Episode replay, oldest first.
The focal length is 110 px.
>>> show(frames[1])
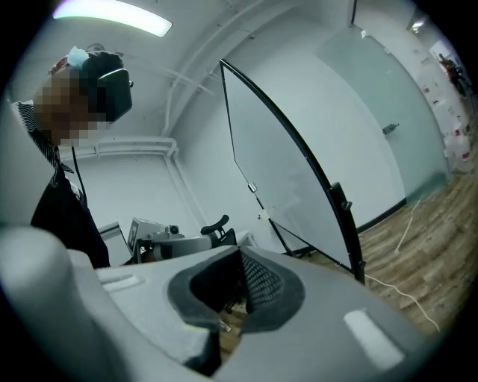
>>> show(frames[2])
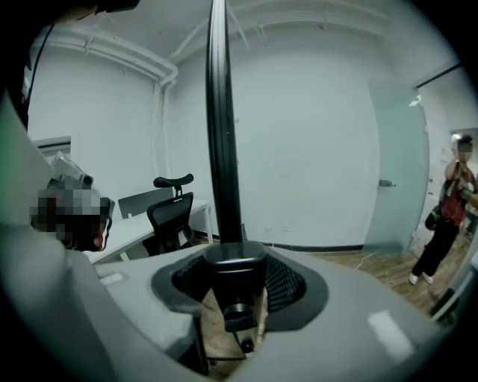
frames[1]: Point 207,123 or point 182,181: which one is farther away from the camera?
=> Point 182,181.
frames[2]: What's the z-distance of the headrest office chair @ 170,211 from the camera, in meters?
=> 0.90 metres.
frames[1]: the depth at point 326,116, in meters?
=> 0.85 metres.
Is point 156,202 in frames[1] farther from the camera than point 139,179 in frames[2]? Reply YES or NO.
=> YES.
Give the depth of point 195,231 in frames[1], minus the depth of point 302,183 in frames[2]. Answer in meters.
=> 0.49 metres.
